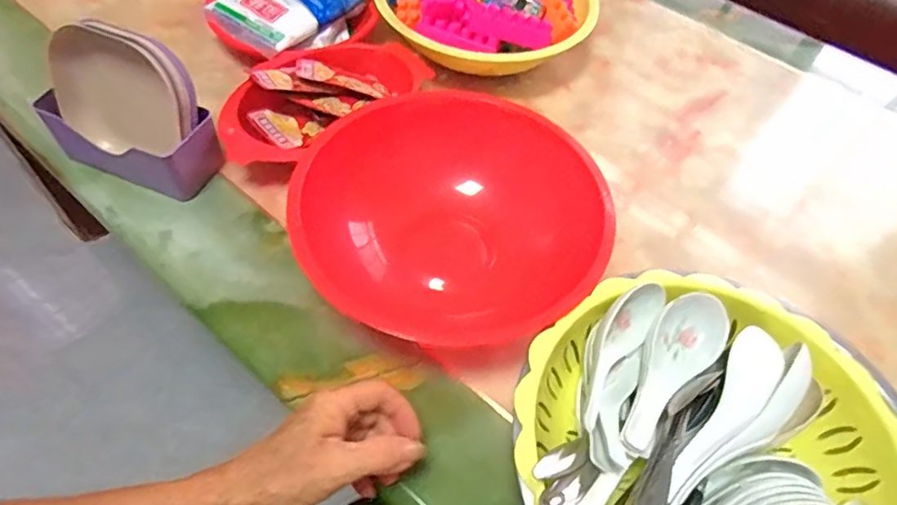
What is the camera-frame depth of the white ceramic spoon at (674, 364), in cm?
38.1
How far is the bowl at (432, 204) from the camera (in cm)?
46.8
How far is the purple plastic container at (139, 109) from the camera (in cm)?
49.7
